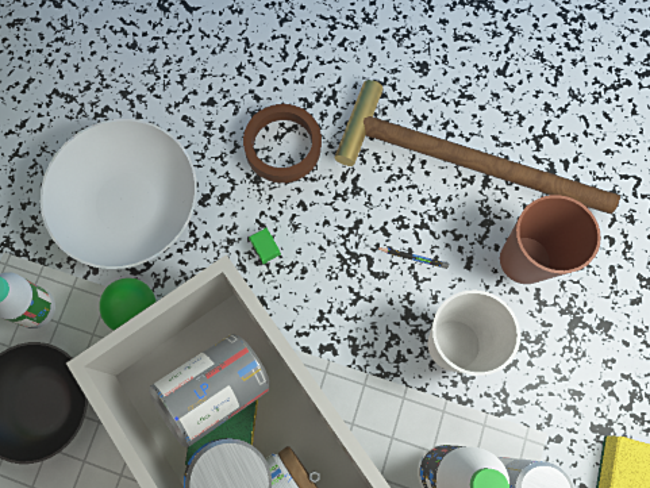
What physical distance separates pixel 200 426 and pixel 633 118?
655 millimetres

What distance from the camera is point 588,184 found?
2.826 feet

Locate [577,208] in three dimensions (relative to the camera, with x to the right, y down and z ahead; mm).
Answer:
(266, -37, 741)

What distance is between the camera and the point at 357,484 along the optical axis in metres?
0.751

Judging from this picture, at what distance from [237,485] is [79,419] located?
228mm

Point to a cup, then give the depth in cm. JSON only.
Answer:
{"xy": [550, 241], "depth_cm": 81.5}

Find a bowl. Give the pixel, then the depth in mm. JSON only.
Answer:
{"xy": [27, 403], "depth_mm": 762}

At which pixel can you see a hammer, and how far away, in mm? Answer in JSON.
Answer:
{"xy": [458, 154], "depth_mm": 842}

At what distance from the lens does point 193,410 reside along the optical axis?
650 millimetres

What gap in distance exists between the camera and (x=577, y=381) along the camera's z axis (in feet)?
2.606

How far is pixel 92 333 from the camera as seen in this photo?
2.596 ft

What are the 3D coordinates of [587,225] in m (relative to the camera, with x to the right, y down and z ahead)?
(0.276, -0.019, 0.743)

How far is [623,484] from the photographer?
28.67 inches

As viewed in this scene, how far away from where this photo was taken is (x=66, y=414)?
0.760 m

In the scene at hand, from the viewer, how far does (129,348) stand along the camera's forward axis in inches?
28.01
